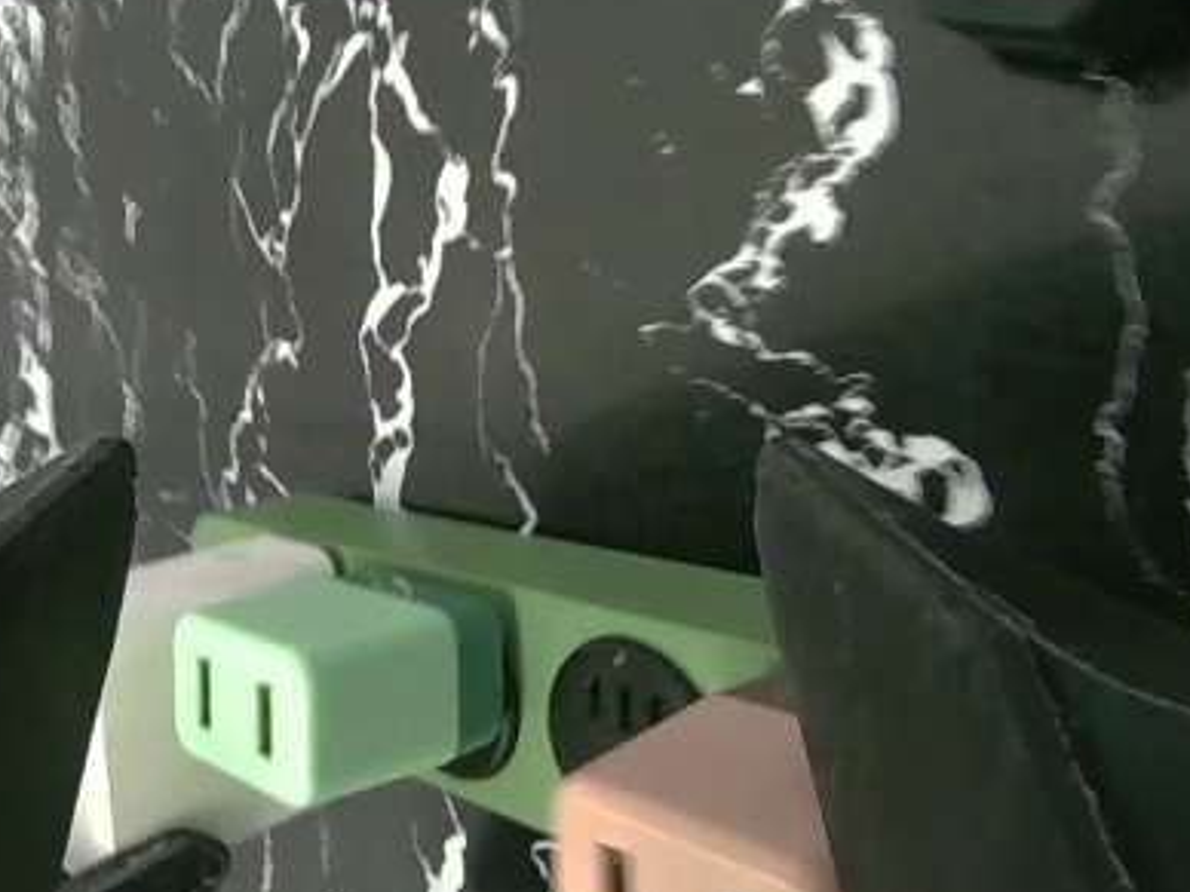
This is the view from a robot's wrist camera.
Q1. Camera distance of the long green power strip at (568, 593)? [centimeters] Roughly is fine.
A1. 21

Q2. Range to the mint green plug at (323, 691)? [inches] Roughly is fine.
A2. 7

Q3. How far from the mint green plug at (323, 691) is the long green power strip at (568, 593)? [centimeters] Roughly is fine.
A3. 5

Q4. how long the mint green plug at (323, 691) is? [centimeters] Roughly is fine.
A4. 6

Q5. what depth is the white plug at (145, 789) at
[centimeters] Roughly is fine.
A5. 22

